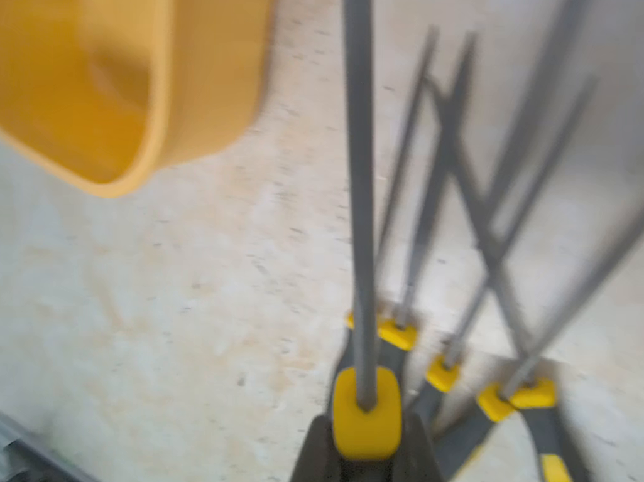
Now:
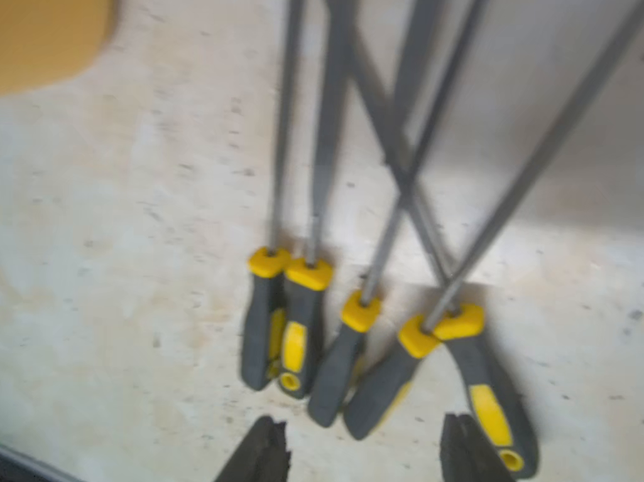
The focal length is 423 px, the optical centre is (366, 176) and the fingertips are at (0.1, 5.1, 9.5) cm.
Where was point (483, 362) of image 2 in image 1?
[555, 433]
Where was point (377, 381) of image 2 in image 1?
[452, 441]
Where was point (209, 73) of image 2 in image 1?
[329, 159]
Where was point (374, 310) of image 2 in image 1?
[454, 374]
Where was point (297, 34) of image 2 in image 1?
[410, 137]
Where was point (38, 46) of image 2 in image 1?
[210, 133]
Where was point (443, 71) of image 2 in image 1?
[533, 179]
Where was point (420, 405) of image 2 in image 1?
[488, 471]
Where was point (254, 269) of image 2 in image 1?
[350, 327]
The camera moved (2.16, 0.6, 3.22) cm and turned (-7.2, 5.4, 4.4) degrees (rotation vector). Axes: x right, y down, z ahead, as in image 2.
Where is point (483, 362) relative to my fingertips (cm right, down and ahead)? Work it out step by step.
Same point in image 1: (555, 433)
Lens distortion: small
Corrected for the turn = (555, 433) rotated by (7.2, -5.4, -4.4) degrees = (514, 345)
Disparity in x = 514 - 483 = 31 px
Pixels from centre = 514 - 366 = 148 px
Depth = (focal length * move right - pixels from centre * move ahead) / disparity = (423 * 2.16 - 148 * 3.22) / 31 = (913.68 - 476.56) / 31 = 437.12 / 31 = 14.1 cm
Right of the camera: about 3.9 cm
Down from the camera: about 5.8 cm
From the fingertips = (right, down, depth) - fingertips = (3.9, 5.8, 14.1) - (0.1, 5.1, 9.5) = (3.8, 0.7, 4.6) cm
Is that point where the fingertips would close? no
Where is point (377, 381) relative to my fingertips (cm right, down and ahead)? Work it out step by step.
Same point in image 1: (452, 441)
Lens distortion: small
Corrected for the turn = (452, 441) rotated by (7.2, -5.4, -4.4) degrees = (423, 364)
Disparity in x = 423 - 377 = 46 px
Pixels from centre = 423 - 366 = 57 px
Depth = (focal length * move right - pixels from centre * move ahead) / disparity = (423 * 2.16 - 57 * 3.22) / 46 = (913.68 - 183.54) / 46 = 730.14 / 46 = 15.9 cm
Right of the camera: about 0.4 cm
Down from the camera: about 7.2 cm
From the fingertips = (right, down, depth) - fingertips = (0.4, 7.2, 15.9) - (0.1, 5.1, 9.5) = (0.3, 2.1, 6.4) cm
Is that point where the fingertips would close? no
